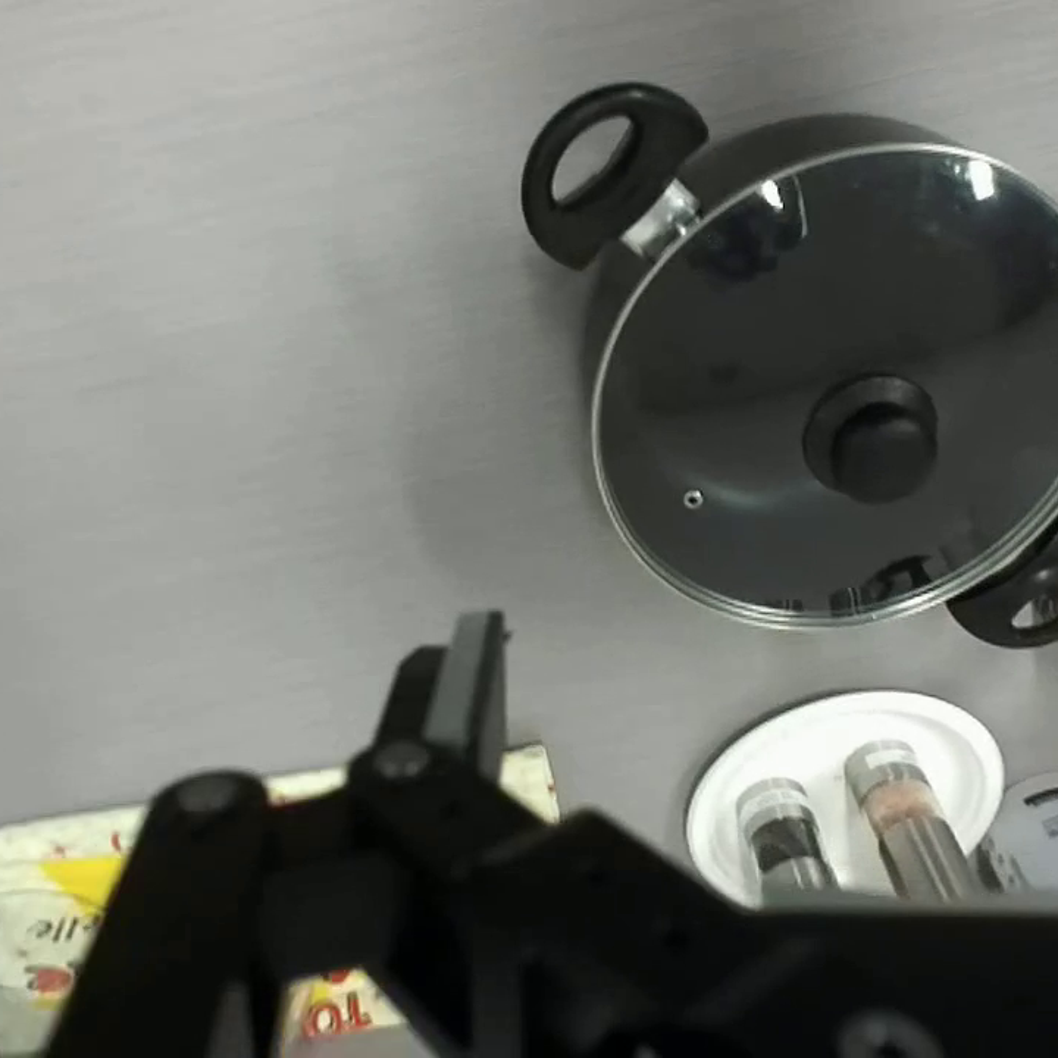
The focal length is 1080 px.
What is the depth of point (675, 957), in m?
0.08
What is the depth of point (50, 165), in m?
0.52
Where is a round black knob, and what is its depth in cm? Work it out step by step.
Pixel: (875, 416)
Endpoints: (804, 440), (935, 440)
Size in pixels = 935 - 804 = 131 px
Physical size ≈ 5.6 cm
Depth = focal length · physical size / size in pixels = 1080 · 5.6 / 131 = 46.2 cm
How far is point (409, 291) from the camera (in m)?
0.57
